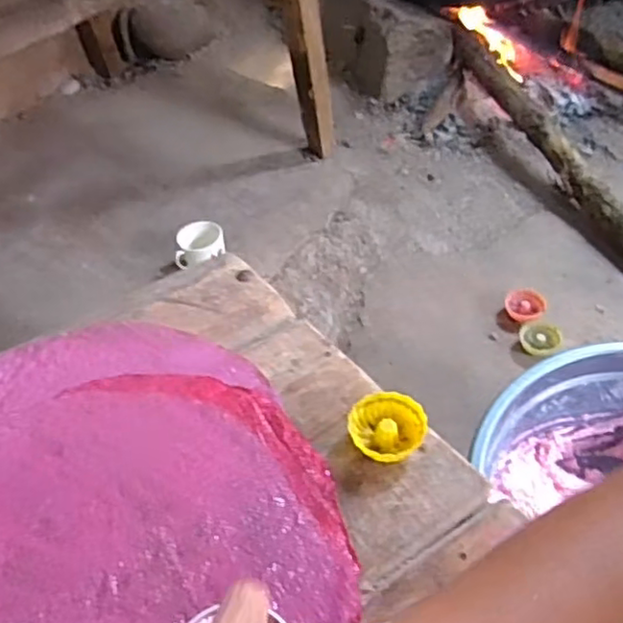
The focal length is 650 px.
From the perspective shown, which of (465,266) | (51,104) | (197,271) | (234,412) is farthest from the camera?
(51,104)

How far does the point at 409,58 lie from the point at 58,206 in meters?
0.830

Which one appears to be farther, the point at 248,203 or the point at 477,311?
the point at 248,203

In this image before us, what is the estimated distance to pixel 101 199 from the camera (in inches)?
52.66

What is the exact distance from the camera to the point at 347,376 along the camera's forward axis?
581 mm

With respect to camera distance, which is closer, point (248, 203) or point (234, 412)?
point (234, 412)

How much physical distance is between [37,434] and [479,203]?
3.174 feet

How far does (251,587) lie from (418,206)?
1.035 m

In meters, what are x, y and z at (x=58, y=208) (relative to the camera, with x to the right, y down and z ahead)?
(-0.491, -0.198, 1.323)

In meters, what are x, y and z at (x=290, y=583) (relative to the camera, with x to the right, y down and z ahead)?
(-0.015, 0.193, 0.454)

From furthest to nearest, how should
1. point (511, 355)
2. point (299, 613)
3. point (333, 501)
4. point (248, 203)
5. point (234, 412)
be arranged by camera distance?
point (248, 203), point (511, 355), point (234, 412), point (333, 501), point (299, 613)

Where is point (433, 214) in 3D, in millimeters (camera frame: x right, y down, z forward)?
(242, -189, 1274)

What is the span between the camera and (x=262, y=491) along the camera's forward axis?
1.651 ft

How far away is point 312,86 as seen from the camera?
129.3cm

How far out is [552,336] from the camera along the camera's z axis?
982 millimetres

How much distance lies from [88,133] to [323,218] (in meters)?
0.612

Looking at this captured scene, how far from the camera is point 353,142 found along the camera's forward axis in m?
1.450

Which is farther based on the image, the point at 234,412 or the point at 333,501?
the point at 234,412

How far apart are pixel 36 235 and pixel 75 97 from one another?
0.522m

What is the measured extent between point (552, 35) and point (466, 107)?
10.41 inches

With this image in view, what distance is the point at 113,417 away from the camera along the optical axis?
561mm

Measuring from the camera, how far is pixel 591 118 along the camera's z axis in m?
1.435

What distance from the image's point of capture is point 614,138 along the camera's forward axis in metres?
1.395
